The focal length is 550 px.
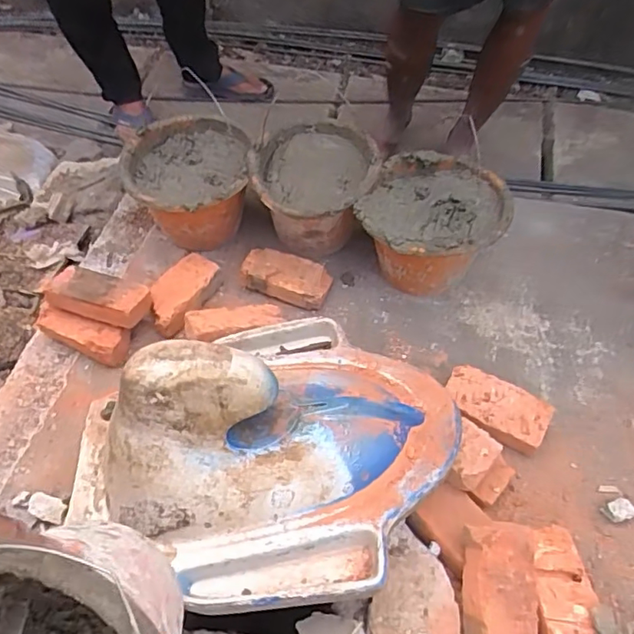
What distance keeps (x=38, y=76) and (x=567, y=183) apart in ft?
5.688

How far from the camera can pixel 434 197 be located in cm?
98.2

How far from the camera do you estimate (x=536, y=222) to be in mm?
1183

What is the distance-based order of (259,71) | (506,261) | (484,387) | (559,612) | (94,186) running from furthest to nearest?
(259,71) > (94,186) > (506,261) > (484,387) > (559,612)

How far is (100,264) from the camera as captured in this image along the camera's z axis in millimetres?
1126

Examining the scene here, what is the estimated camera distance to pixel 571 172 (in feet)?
5.224

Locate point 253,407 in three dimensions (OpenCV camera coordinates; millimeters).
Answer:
(-72, 103, 623)

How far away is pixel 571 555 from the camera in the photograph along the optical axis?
2.381 feet

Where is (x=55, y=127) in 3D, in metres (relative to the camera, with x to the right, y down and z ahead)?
(-0.774, -0.562, 1.636)

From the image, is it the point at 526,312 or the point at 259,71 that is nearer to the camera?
the point at 526,312

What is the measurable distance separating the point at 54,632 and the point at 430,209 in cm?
80.1

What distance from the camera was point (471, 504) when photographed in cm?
76.1

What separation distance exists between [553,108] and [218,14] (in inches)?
49.20

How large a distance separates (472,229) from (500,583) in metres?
0.543

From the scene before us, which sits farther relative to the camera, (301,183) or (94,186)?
(94,186)

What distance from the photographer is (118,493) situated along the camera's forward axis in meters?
0.636

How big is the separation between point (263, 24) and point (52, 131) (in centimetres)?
85.6

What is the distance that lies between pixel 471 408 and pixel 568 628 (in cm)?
30.9

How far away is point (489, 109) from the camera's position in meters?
1.383

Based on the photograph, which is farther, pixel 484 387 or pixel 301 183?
pixel 301 183

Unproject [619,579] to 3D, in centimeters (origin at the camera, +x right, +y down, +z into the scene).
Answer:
(41.4, 36.0, 75.4)

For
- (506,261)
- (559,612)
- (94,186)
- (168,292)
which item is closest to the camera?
(559,612)

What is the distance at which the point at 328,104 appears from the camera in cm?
175.3
